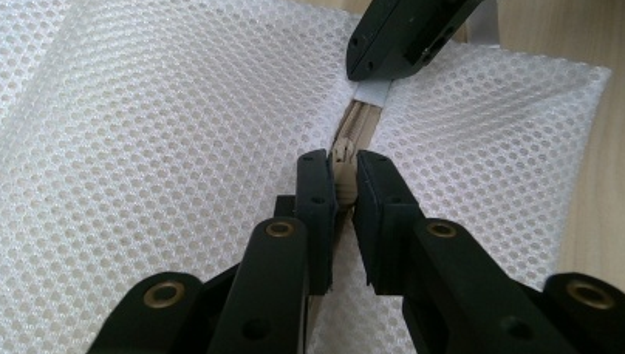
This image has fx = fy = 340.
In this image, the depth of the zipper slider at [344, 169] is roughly 10.1 cm.
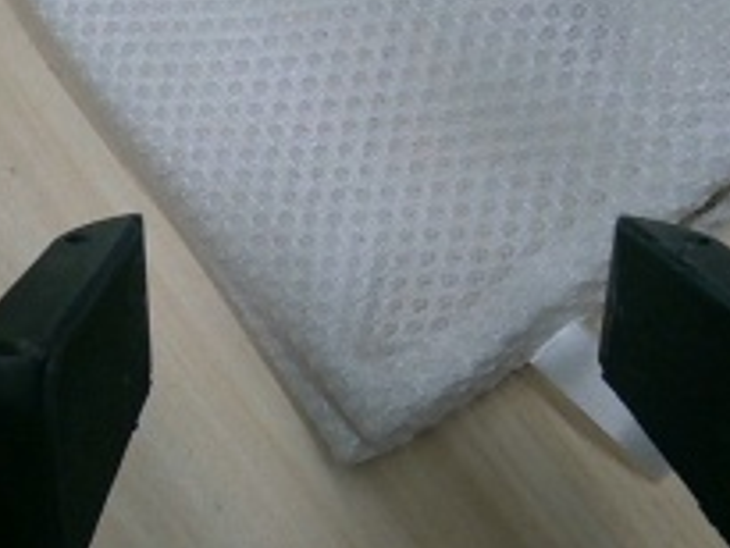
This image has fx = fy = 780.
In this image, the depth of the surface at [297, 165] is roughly 14.3 cm.
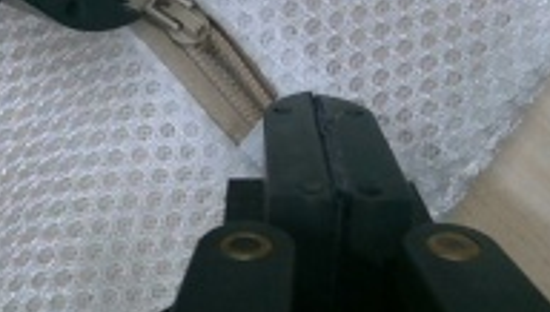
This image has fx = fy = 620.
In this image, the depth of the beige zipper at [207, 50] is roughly 11.4 cm.
